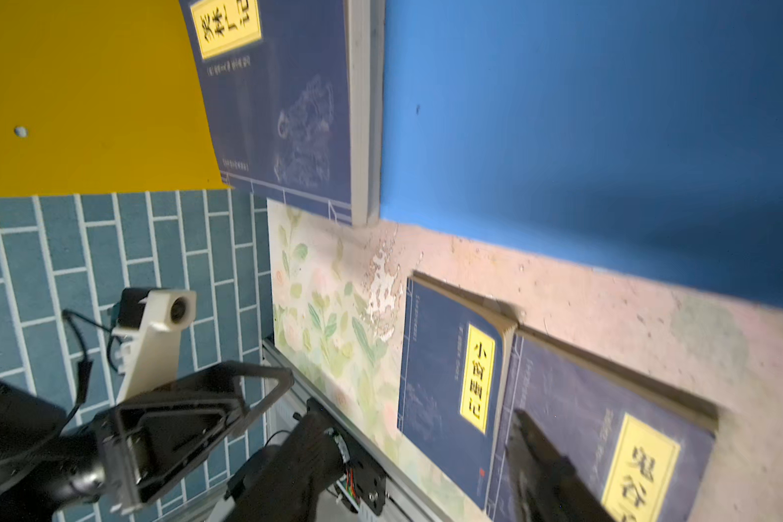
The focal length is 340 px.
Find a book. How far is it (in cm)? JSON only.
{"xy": [283, 3], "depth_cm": 16.6}
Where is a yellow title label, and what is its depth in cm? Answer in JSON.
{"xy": [478, 363], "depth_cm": 30.0}
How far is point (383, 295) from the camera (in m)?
0.409
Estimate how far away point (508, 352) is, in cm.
27.9
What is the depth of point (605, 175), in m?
0.099
